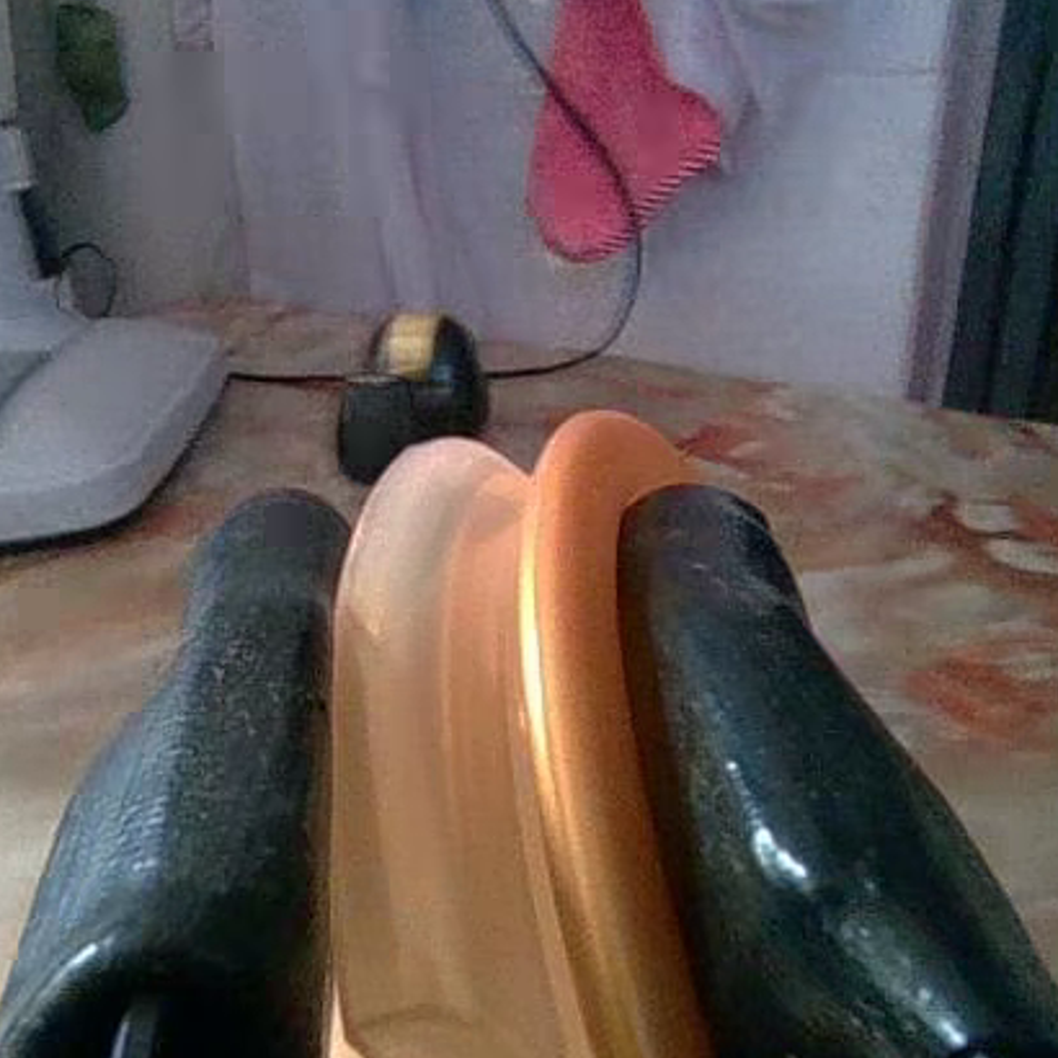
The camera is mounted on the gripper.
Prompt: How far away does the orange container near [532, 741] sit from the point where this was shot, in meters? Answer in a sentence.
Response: The range from the camera to the orange container near [532, 741] is 0.074 m.

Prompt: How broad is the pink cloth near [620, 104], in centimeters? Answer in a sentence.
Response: The width across the pink cloth near [620, 104] works out to 11.2 cm.

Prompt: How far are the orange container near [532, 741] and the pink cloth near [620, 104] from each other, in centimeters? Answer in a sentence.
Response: The Euclidean distance from the orange container near [532, 741] to the pink cloth near [620, 104] measures 61.5 cm.

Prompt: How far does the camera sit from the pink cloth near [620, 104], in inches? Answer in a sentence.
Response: From the lens, the pink cloth near [620, 104] is about 24.4 in away.

